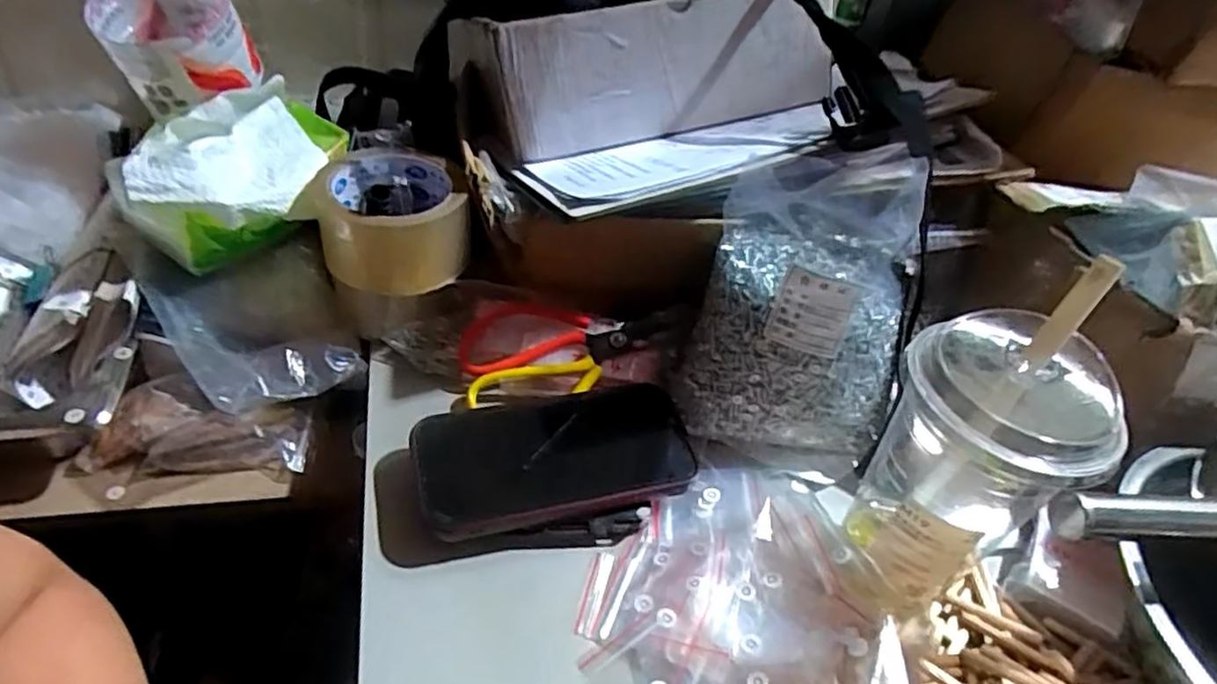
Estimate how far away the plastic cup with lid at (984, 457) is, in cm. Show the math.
Opposite edges: (1118, 261), (859, 590)
Real size ~ 20.8 cm
Size in the image = sqrt((1118 - 859)**2 + (590 - 261)**2) = 419 px
Focal length ~ 700 px
Distance from the camera = focal length * real size / size in the image = 700 * 20.8 / 419 = 34.7 cm
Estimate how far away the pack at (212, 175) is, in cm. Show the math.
Opposite edges: (134, 226), (341, 128)
Real size ~ 15.1 cm
Size in the image = sqrt((341 - 134)**2 + (226 - 128)**2) = 229 px
Distance from the camera = focal length * real size / size in the image = 700 * 15.1 / 229 = 46.2 cm
